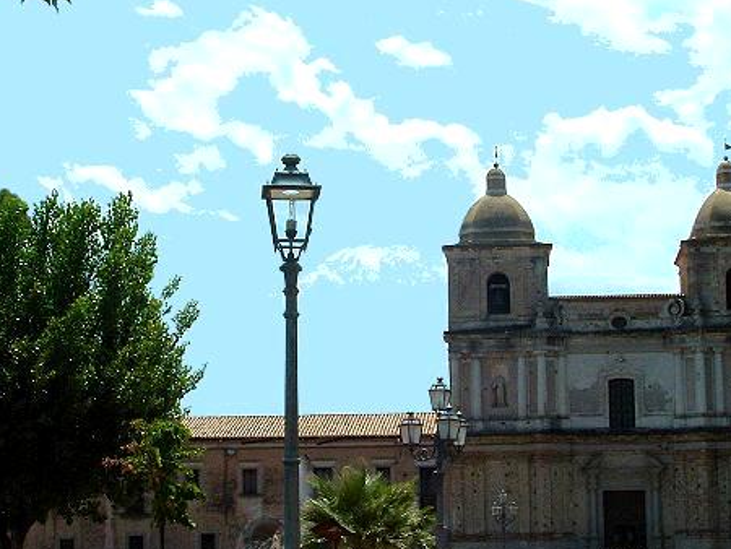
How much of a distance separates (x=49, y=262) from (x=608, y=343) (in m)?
34.7

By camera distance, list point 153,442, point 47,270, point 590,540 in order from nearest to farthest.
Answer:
1. point 153,442
2. point 47,270
3. point 590,540

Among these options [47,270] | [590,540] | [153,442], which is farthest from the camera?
[590,540]

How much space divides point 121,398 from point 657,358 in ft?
119

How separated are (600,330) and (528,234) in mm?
4754

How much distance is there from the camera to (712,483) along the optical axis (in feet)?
182

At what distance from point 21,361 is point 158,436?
23.6 feet

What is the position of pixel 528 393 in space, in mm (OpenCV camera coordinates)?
(6381, 4667, 57040)

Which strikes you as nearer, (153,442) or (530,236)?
(153,442)

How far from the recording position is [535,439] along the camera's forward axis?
56.3 m

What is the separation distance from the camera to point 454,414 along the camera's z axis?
23499 millimetres

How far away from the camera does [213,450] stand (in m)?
61.4

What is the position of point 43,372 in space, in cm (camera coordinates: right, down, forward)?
(-532, 162, 2411)

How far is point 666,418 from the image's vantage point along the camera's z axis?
5700 cm

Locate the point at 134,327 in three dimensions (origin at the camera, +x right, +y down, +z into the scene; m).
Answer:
(-4.22, 0.96, 26.66)

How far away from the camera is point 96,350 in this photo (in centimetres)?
2484

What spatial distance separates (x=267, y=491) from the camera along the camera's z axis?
60516mm

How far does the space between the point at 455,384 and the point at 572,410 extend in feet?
15.5

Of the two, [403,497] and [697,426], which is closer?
[403,497]

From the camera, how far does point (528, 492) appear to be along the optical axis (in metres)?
56.2

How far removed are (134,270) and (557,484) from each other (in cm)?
3267

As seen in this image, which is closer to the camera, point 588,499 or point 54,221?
point 54,221

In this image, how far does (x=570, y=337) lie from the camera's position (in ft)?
189
